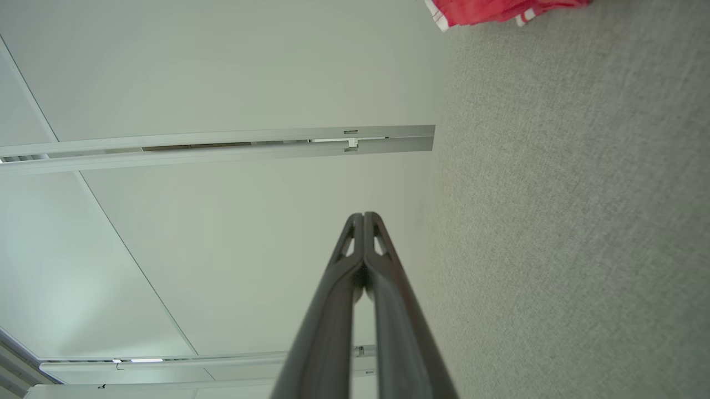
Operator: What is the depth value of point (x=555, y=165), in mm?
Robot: 166 mm
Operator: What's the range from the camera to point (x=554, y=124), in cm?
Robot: 16.5 cm
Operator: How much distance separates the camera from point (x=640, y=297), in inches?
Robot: 4.7 in
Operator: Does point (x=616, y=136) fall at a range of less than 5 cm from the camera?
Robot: no
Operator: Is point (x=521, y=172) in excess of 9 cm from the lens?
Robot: yes
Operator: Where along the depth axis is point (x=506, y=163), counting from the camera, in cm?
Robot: 21.5 cm
